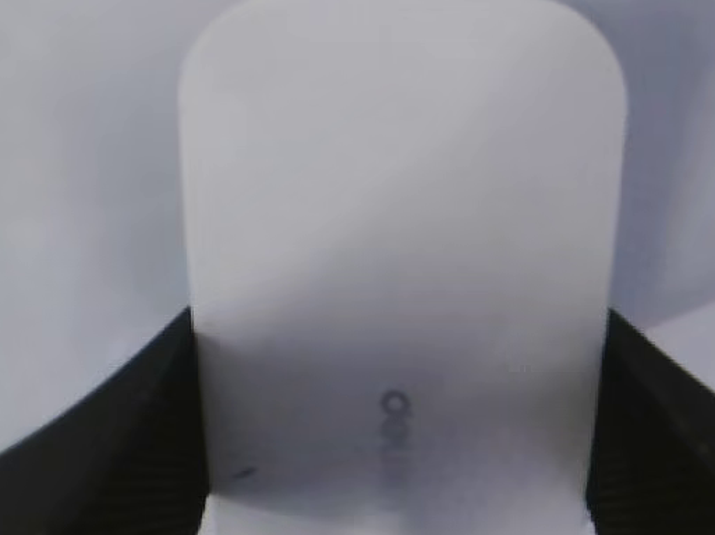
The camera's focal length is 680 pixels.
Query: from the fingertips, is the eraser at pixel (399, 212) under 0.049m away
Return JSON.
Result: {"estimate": true}
